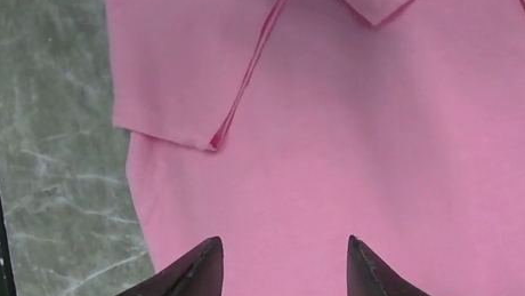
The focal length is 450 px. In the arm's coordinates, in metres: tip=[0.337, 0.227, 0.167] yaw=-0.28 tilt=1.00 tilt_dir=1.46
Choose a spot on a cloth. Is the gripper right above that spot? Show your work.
Cloth: pixel (430, 90)
Going straight down, the gripper lands at: (354, 246)
Gap right in the picture: about 0.050 m
Gap up in the picture: about 0.100 m
Picture right, in the arm's axes = (cos(yaw), sin(yaw)) = (cos(-0.28), sin(-0.28)) = (0.961, -0.276)
Picture up, in the arm's axes = (-sin(yaw), cos(yaw)) = (0.276, 0.961)
Move = gap right * picture right + gap up * picture up = 0.050 * (0.961, -0.276) + 0.100 * (0.276, 0.961) = (0.076, 0.082) m
Target = tip + move = (0.337, 0.227) + (0.076, 0.082) = (0.413, 0.309) m
Distance to move = sqrt(0.076^2 + 0.082^2) = 0.112 m
Lined up (within 0.02 m)? 0.112 >= 0.02, so no
